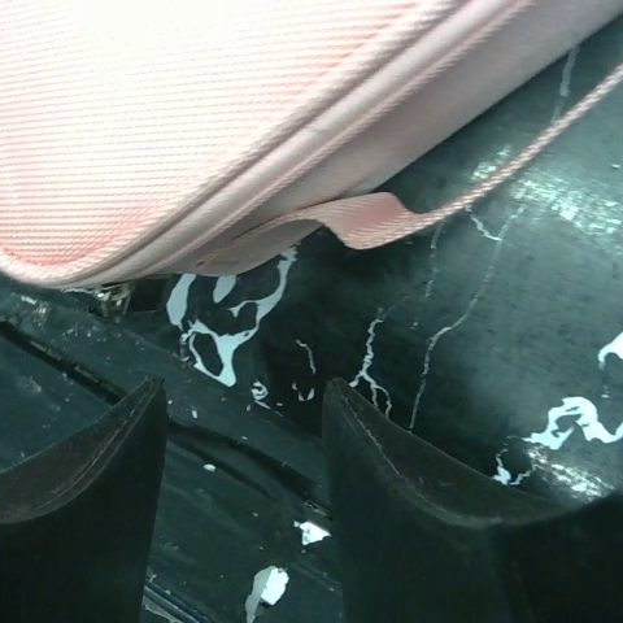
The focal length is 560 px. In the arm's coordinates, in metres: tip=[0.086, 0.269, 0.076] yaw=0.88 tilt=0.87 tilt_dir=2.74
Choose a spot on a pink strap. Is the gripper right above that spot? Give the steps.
Pink strap: at (369, 219)
Going straight down, the gripper lands at: (283, 355)
Gap right in the picture ≈ 0.037 m
Gap up in the picture ≈ 0.043 m
Picture right, in the arm's axes = (cos(yaw), sin(yaw)) = (cos(0.88), sin(0.88)) = (0.637, 0.771)
Picture up, in the arm's axes = (-sin(yaw), cos(yaw)) = (-0.771, 0.637)
Move = gap right × picture right + gap up × picture up = 0.037 × (0.637, 0.771) + 0.043 × (-0.771, 0.637) = (-0.010, 0.056) m
Goal = tip + move = (0.086, 0.269) + (-0.010, 0.056) = (0.076, 0.325) m
Distance to move = √((-0.010)² + 0.056²) = 0.057 m
Lined up (within 0.02 m)? 0.057 ≥ 0.02, so no
